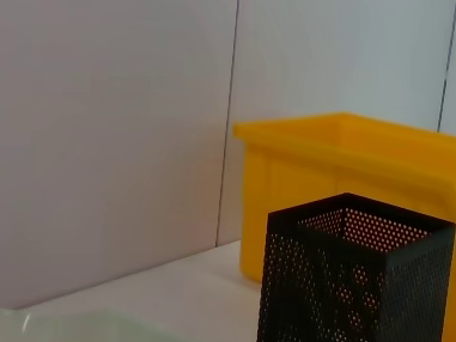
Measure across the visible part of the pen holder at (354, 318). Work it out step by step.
Real size ≈ 9.5 cm
Edges: (260, 298), (444, 315)
Size in pixels = √((444 - 260)² + (315 - 298)²) = 185 px
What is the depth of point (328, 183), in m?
0.485
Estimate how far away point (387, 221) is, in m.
0.399
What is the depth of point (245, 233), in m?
0.540
